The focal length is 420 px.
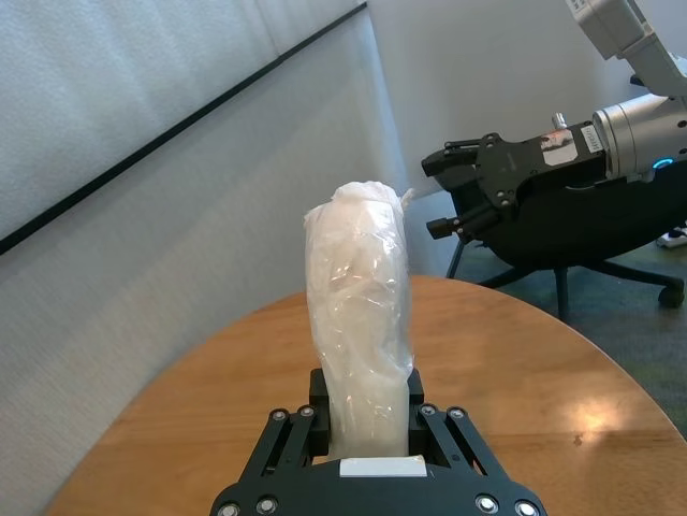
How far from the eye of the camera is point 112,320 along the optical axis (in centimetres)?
52.9

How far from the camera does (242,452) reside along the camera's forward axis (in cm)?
42.1

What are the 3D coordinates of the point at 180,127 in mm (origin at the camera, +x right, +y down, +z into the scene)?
(-220, -188, 586)

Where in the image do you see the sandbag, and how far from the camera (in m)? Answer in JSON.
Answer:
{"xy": [359, 323], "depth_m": 0.155}

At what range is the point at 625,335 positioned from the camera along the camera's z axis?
1.230 metres

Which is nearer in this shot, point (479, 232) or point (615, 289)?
point (479, 232)

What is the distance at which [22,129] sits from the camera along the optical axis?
431mm

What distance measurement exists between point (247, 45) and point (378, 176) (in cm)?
53.9

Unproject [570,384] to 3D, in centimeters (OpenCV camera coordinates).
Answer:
(19.4, 10.2, 35.0)

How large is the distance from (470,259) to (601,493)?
1.545 metres

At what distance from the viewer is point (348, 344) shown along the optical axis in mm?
154

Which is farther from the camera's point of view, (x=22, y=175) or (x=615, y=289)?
(x=615, y=289)

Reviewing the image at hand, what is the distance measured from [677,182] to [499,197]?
74.9 cm

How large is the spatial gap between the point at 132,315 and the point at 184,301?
8.1cm

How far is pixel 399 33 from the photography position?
105.5cm

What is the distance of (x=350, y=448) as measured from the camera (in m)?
0.144

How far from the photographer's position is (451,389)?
1.274 feet

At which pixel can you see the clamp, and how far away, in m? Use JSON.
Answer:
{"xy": [365, 425], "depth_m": 0.144}

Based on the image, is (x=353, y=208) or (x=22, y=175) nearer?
(x=353, y=208)
